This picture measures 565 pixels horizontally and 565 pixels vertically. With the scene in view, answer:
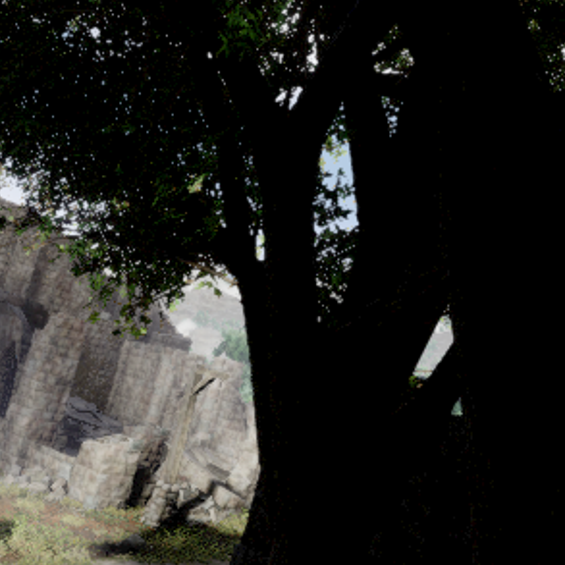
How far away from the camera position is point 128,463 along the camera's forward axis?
1807 centimetres

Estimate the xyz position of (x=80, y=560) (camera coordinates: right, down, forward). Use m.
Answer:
(-4.31, 5.85, 12.43)

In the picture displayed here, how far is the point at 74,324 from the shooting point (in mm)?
21691

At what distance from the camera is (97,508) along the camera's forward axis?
56.7ft

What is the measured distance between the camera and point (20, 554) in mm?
12089

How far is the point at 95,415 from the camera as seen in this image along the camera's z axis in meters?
32.8

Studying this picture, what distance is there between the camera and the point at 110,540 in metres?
14.8

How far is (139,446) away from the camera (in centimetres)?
1834

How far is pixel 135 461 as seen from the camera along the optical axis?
1829 cm

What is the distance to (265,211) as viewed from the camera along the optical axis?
296cm
